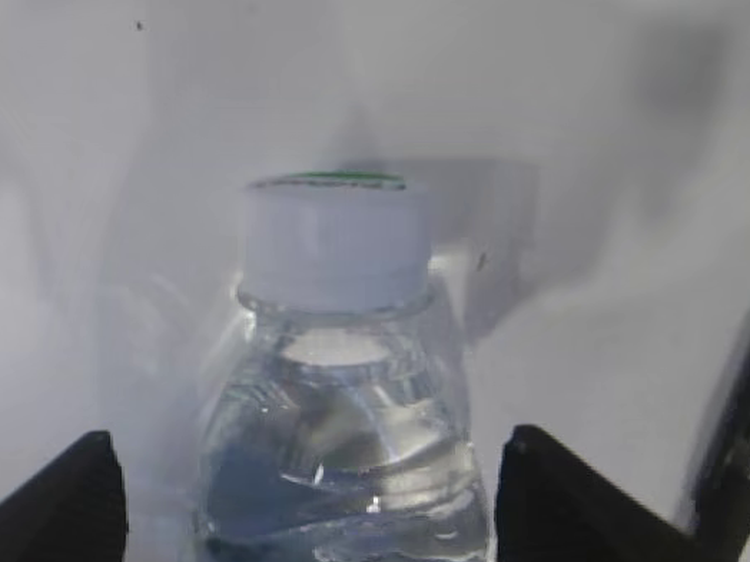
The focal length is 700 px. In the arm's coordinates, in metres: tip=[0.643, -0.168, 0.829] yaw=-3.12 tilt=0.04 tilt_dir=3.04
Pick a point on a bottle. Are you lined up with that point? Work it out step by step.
Bottle: pixel (338, 546)
Where the gripper would land: (298, 353)
Offset right in the image ≈ 0.007 m
Offset up in the image ≈ -0.041 m
Image right, in the arm's axes = (cos(yaw), sin(yaw)) = (cos(-3.12), sin(-3.12)) = (-1.000, -0.022)
Image up, in the arm's axes = (-sin(yaw), cos(yaw)) = (0.022, -1.000)
Move = offset right × image right + offset up × image up = 0.007 × (-1.000, -0.022) + (-0.041) × (0.022, -1.000) = (-0.008, 0.041) m
New position = tip + move = (0.643, -0.168) + (-0.008, 0.041) = (0.635, -0.127) m
Distance to move = √((-0.008)² + 0.041²) = 0.042 m
Lined up (within 0.02 m)? 0.042 ≥ 0.02, so no
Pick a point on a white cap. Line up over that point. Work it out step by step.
White cap: pixel (335, 239)
Where the gripper would land: (298, 353)
Offset right in the image ≈ 0.008 m
Offset up in the image ≈ 0.024 m
Image right, in the arm's axes = (cos(yaw), sin(yaw)) = (cos(-3.12), sin(-3.12)) = (-1.000, -0.022)
Image up, in the arm's axes = (-sin(yaw), cos(yaw)) = (0.022, -1.000)
Move = offset right × image right + offset up × image up = 0.008 × (-1.000, -0.022) + 0.024 × (0.022, -1.000) = (-0.007, -0.024) m
New position = tip + move = (0.643, -0.168) + (-0.007, -0.024) = (0.636, -0.192) m
Distance to move = √((-0.007)² + (-0.024)²) = 0.025 m
Already lined up (within 0.02 m)? 0.025 ≥ 0.02, so no
